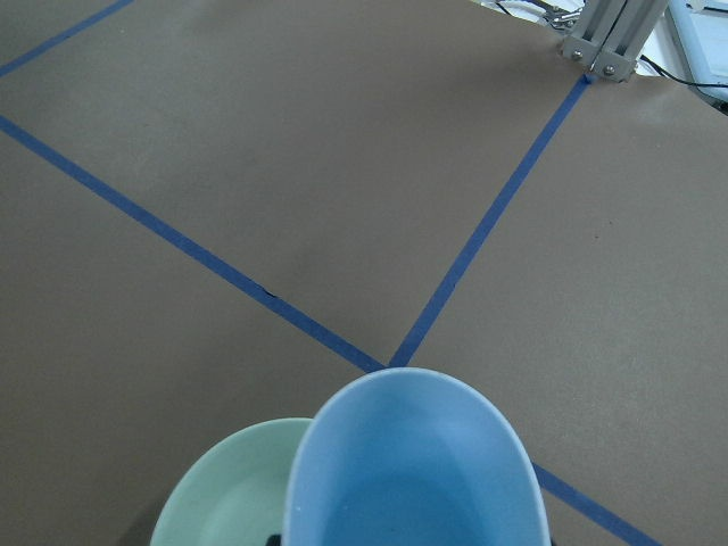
Where along the depth axis is pixel (x=106, y=250), counting from the camera? [m] 0.348
In this picture, how far from the camera is pixel (x=627, y=515)? [m] 0.289
Which is farther away in this picture, pixel (x=266, y=436) or pixel (x=366, y=519)? pixel (x=266, y=436)
Depth-wise, pixel (x=544, y=330) or pixel (x=82, y=89): which comes first? pixel (x=544, y=330)
Let me know the depth of pixel (x=100, y=30). [m] 0.467
